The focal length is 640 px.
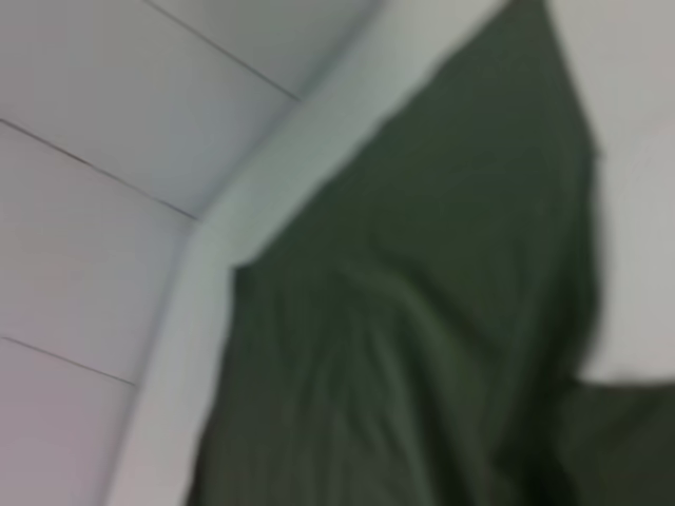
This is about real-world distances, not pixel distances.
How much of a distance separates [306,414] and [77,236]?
0.756 m

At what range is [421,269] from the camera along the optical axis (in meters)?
0.497

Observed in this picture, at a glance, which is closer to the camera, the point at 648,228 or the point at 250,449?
the point at 648,228

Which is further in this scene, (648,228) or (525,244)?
(525,244)

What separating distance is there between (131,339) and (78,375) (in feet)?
0.368

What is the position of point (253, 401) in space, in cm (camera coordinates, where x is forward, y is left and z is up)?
(64.5, 9.0, -14.6)

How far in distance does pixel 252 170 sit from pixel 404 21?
0.411 meters

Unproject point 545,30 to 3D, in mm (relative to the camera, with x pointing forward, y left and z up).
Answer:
(514, -161, 180)

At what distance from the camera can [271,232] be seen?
86.9cm

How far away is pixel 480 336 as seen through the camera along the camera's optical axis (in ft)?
1.295

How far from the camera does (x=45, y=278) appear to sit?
106.3cm

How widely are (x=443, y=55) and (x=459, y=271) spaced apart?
0.304 metres

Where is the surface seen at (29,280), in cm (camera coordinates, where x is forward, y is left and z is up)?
(104.4, 50.9, -4.1)

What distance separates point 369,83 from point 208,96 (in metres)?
0.364

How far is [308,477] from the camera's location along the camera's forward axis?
0.490 m

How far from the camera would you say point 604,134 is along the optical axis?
0.397 meters

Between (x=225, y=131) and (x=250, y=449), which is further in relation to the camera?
(x=225, y=131)

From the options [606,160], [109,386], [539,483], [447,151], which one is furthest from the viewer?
[109,386]

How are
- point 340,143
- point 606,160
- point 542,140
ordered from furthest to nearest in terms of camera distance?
1. point 340,143
2. point 542,140
3. point 606,160

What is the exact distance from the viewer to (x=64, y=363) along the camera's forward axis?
3.348 ft

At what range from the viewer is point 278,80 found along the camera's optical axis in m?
1.035

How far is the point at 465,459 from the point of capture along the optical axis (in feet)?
1.168

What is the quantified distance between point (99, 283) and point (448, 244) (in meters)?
0.817
